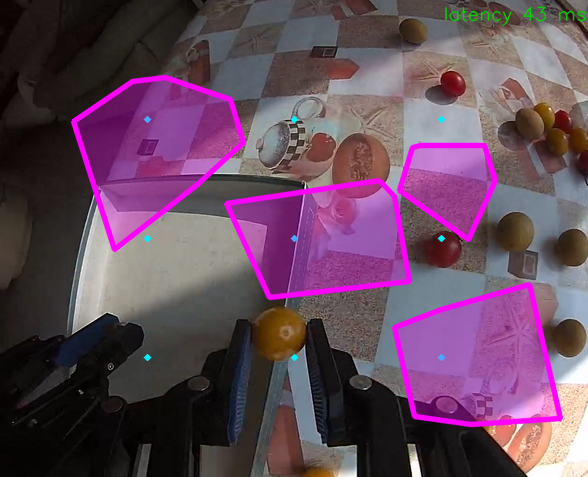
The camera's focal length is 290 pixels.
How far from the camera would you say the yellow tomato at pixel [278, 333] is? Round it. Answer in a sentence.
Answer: The z-distance from the camera to the yellow tomato at pixel [278, 333] is 11 cm.
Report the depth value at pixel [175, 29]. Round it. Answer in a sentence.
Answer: Along the camera's viewing axis, pixel [175, 29] is 79 cm out.
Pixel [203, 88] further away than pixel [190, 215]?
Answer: yes
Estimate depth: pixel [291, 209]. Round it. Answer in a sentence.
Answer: From the viewpoint of this photo, pixel [291, 209] is 20 cm away.
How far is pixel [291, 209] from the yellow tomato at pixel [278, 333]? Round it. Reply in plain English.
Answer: Straight-line distance, pixel [291, 209] to the yellow tomato at pixel [278, 333]: 11 cm.
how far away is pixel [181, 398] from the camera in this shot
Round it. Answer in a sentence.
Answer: Pixel [181, 398] appears at a camera distance of 7 cm.
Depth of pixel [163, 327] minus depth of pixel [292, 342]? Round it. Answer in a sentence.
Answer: Seen from the camera, pixel [163, 327] lies further off than pixel [292, 342] by about 10 cm.
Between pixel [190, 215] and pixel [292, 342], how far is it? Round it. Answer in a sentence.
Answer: Measured point to point, pixel [292, 342] and pixel [190, 215] are 16 cm apart.
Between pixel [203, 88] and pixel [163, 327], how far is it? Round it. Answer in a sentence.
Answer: The Euclidean distance from pixel [163, 327] to pixel [203, 88] measures 24 cm.
